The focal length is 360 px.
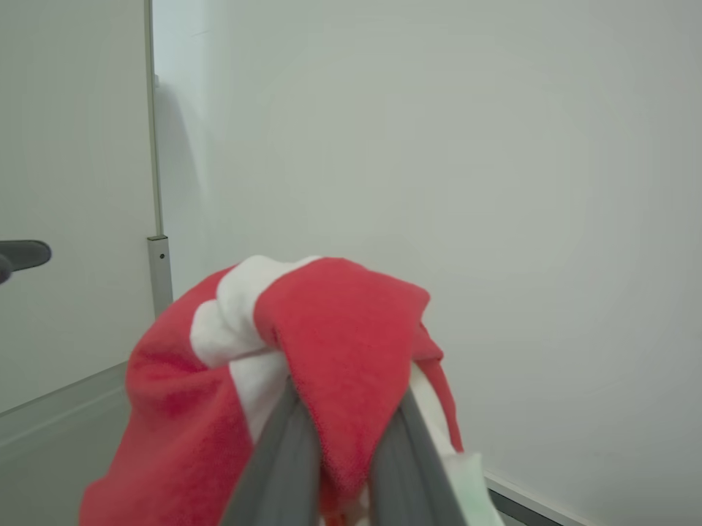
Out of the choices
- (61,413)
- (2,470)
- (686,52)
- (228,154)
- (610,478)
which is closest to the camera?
(686,52)

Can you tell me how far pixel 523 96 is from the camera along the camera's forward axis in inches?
20.23

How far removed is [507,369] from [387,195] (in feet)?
1.220

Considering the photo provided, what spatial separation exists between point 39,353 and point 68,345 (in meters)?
0.050

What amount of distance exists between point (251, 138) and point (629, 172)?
0.718 metres

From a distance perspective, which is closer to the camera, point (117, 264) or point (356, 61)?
point (356, 61)

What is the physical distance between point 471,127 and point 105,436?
37.39 inches

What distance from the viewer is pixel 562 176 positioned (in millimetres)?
504

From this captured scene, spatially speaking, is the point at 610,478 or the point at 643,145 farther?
the point at 610,478

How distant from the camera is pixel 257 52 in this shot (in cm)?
77.8

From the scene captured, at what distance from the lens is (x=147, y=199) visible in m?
0.788

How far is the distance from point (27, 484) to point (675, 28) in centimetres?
120.1

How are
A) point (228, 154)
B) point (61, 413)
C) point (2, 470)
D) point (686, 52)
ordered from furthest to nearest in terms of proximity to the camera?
point (228, 154) > point (61, 413) > point (2, 470) > point (686, 52)

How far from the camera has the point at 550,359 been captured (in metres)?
0.553

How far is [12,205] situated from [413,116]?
2.239 ft

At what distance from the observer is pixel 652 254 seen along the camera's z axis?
1.500ft

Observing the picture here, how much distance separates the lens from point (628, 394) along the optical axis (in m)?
0.498

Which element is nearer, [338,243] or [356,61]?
[356,61]

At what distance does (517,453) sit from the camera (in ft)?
2.015

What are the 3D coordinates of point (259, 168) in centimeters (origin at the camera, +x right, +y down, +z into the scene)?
(-21.0, -21.7, 84.5)

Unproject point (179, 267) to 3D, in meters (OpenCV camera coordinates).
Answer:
(-0.491, 0.014, 1.030)

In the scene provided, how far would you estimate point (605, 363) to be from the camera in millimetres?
509

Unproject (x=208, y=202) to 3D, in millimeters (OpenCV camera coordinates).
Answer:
(-387, -163, 988)
